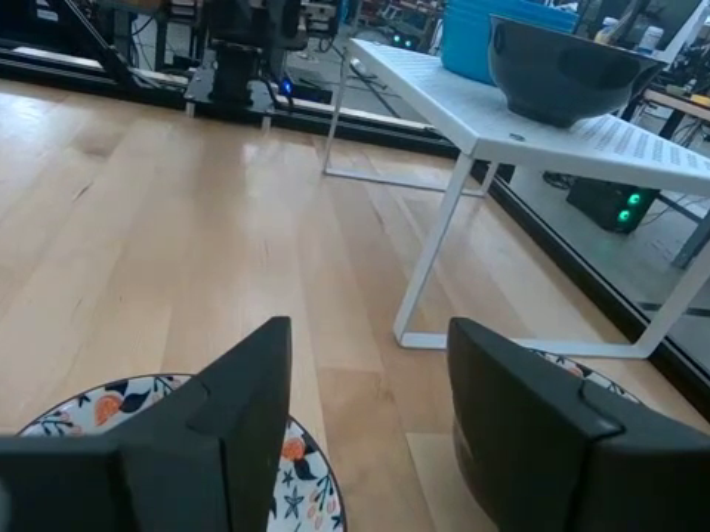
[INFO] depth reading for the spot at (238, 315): 320 mm.
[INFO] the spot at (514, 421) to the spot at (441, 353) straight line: 276 mm.
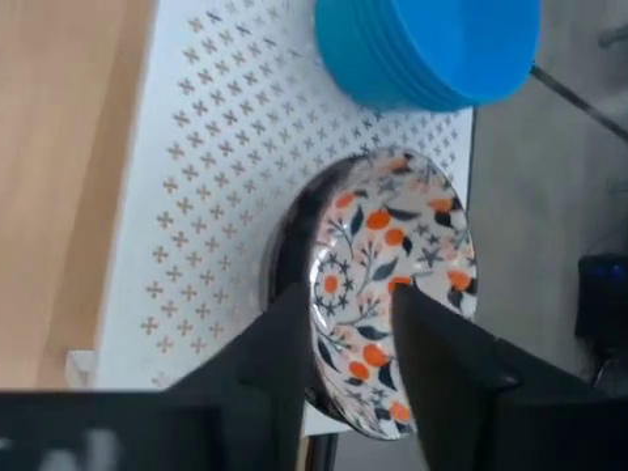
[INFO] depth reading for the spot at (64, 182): 320 mm.
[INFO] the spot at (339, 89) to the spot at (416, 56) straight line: 91 mm.
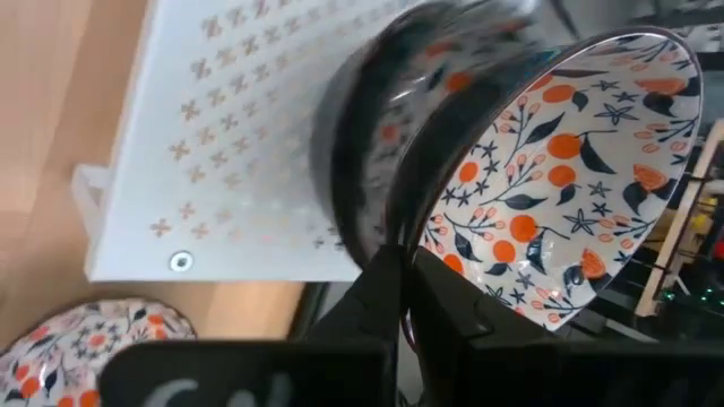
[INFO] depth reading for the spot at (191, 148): 162 mm.
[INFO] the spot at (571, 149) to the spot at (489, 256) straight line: 59 mm.
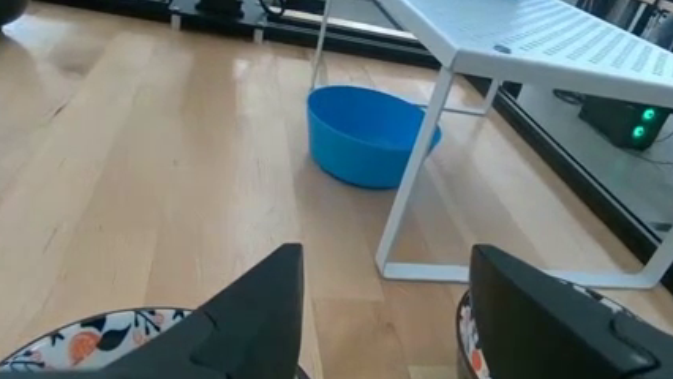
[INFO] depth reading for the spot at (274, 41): 754 mm.
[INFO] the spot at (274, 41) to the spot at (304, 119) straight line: 266 mm.
